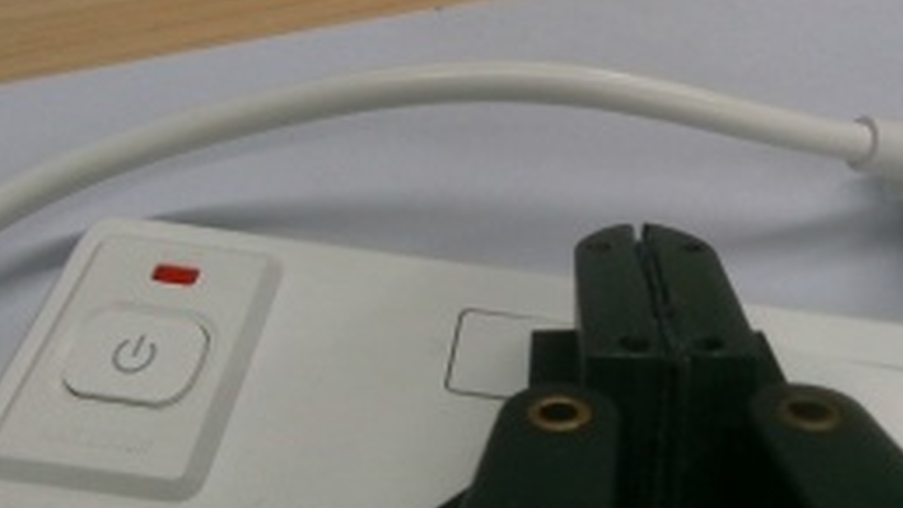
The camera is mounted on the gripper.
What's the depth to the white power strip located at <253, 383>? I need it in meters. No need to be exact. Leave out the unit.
0.11
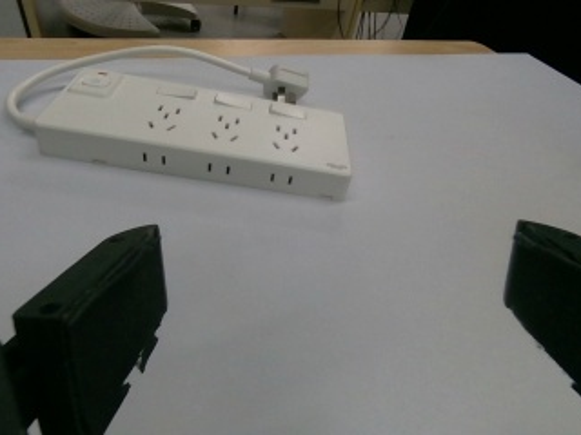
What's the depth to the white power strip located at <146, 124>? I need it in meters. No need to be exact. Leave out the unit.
0.27
